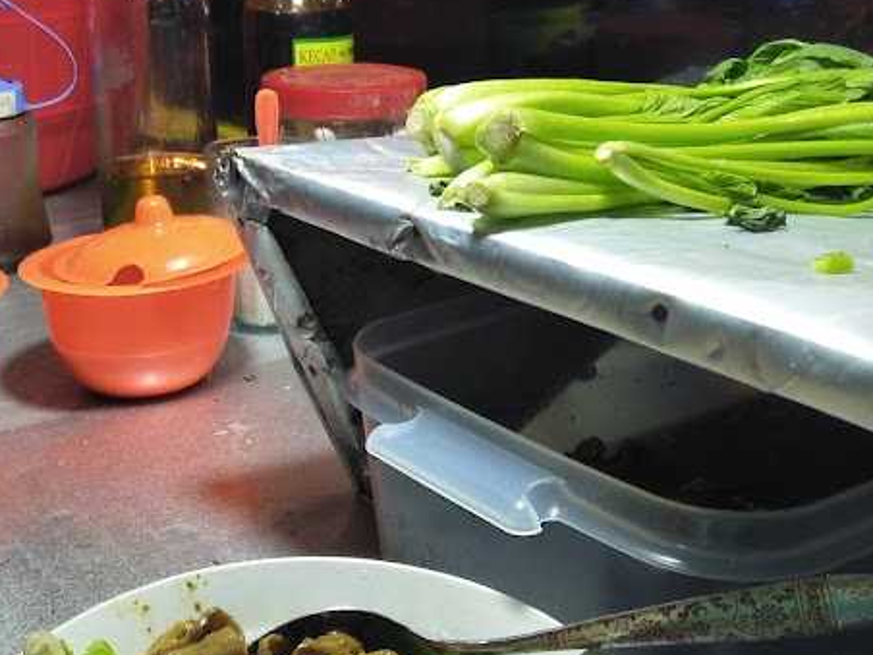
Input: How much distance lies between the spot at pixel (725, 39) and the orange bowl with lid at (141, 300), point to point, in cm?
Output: about 36.9 cm
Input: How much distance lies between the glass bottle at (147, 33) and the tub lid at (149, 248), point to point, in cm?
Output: about 31.6 cm
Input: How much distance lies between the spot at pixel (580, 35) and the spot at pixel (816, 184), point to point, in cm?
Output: about 40.9 cm
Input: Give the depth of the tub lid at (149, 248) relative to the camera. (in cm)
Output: about 101.2 cm
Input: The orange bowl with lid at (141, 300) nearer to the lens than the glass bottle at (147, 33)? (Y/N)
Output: Y
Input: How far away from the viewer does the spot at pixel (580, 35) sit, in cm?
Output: about 114.8 cm
